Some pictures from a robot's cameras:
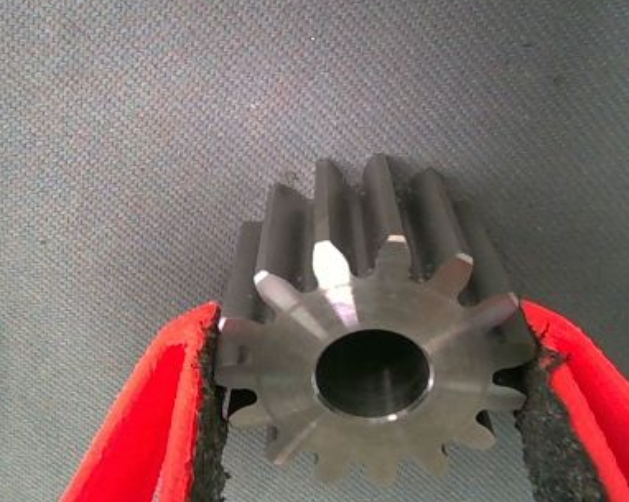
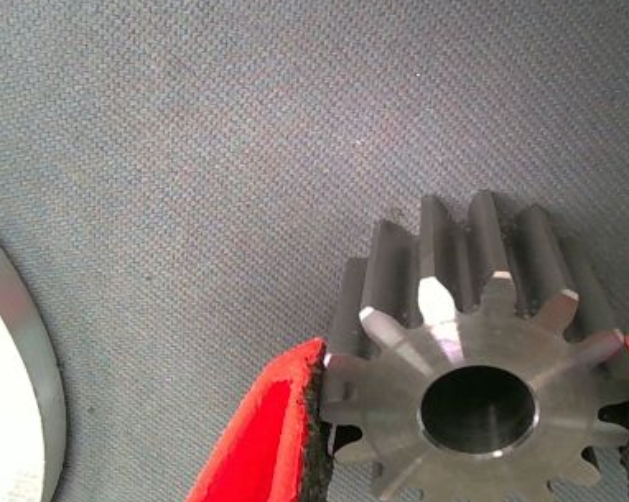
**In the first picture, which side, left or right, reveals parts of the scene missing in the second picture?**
right

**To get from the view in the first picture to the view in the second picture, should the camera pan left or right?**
left

